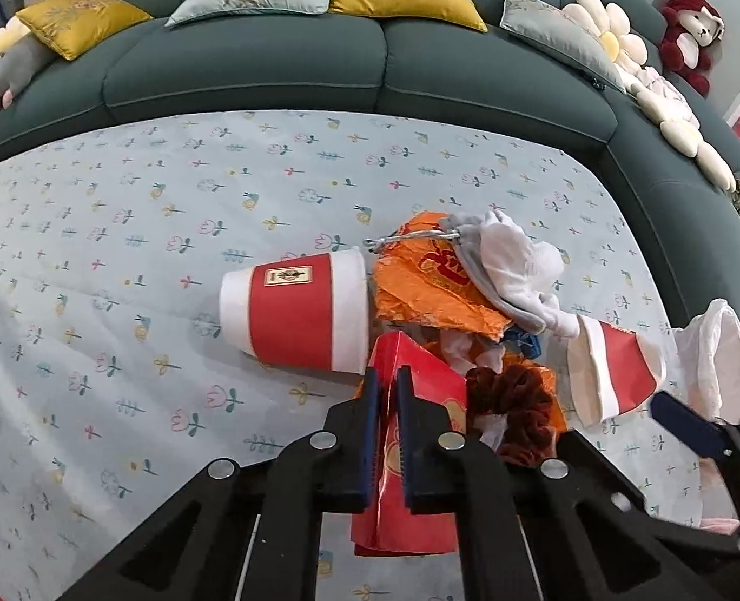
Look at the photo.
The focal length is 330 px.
<question>Can you estimate how far the red paper bag seen at column 424, row 528 is from point column 154, row 483?</question>
<answer>roughly 0.170 metres</answer>
<question>What is the depth value of point column 286, row 158?</question>
<answer>roughly 0.294 metres</answer>
<question>Let me check the distance from point column 345, row 70 to the red-and-white paper cup seen at column 300, row 311.</question>
<answer>roughly 0.649 metres</answer>
<question>Say the depth of the red paper bag seen at column 424, row 528.</question>
<answer>roughly 0.100 metres</answer>
<question>How big is the depth gap between the teal sofa seen at column 332, row 57 and the red-and-white paper cup seen at column 300, row 311?</question>
<answer>roughly 0.392 metres</answer>
<question>What's the distance to point column 230, row 45 from the camera position?</question>
<answer>roughly 0.528 metres</answer>
<question>Using depth, how far is point column 435, row 73 from the teal sofa seen at column 332, row 57?</question>
<answer>roughly 0.232 metres</answer>
